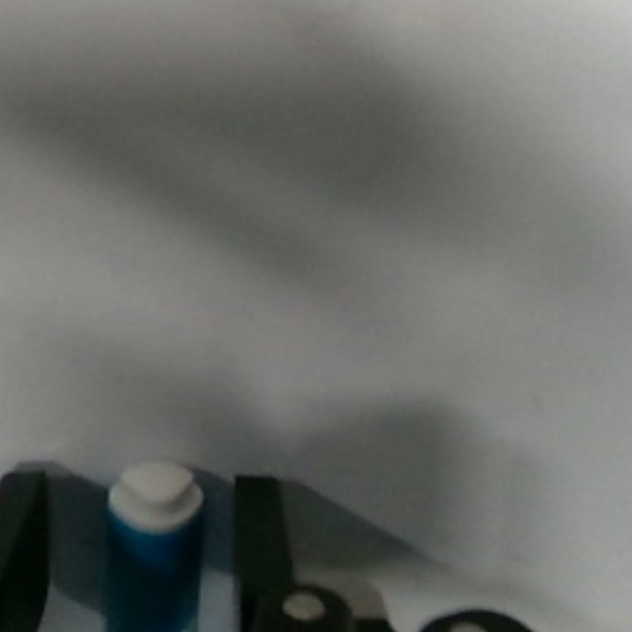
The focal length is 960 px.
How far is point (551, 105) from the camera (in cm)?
14.4
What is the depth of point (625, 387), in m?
0.15
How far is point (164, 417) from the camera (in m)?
0.16
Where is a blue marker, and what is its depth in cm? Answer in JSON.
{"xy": [152, 630], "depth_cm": 15.3}
